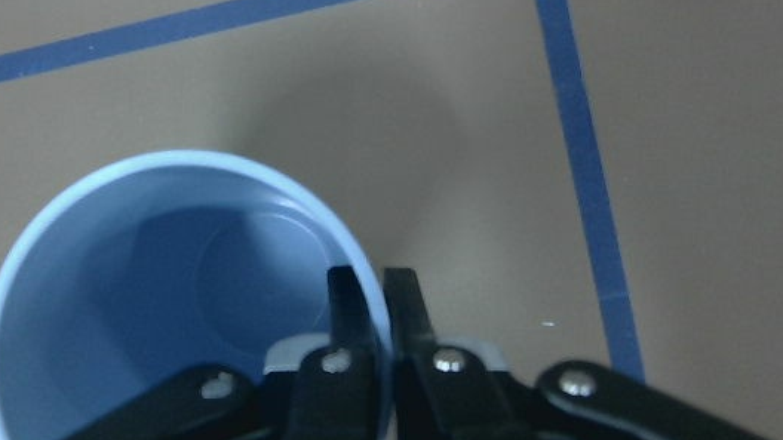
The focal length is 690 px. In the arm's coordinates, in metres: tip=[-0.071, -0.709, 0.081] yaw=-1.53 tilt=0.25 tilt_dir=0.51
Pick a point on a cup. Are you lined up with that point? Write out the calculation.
Cup: at (180, 260)
Going straight down, the gripper lands at: (375, 315)
Error right in the image ≈ -0.063 m
Error up in the image ≈ 0.007 m
Image right, in the arm's axes = (cos(yaw), sin(yaw)) = (cos(-1.53), sin(-1.53)) = (0.041, -0.999)
Image up, in the arm's axes = (-sin(yaw), cos(yaw)) = (0.999, 0.041)
Move = error right × image right + error up × image up = -0.063 × (0.041, -0.999) + 0.007 × (0.999, 0.041) = (0.004, 0.063) m
Goal = tip + move = (-0.071, -0.709) + (0.004, 0.063) = (-0.067, -0.646) m
Distance to move = √(0.004² + 0.063²) = 0.063 m
Lined up (within 0.02 m)? 0.063 ≥ 0.02, so no
